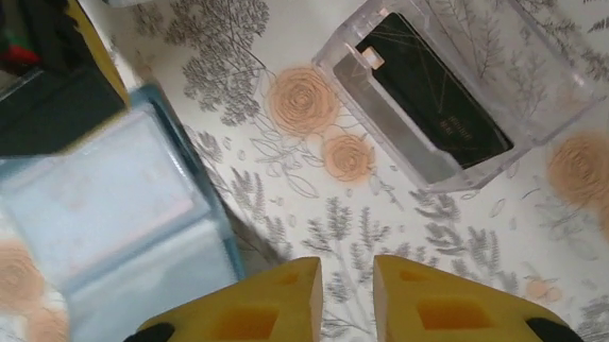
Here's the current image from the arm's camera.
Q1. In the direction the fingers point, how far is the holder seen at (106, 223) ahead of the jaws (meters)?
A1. 0.113

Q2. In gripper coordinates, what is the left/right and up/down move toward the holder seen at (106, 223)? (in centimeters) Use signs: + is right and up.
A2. (-13.1, -7.8)

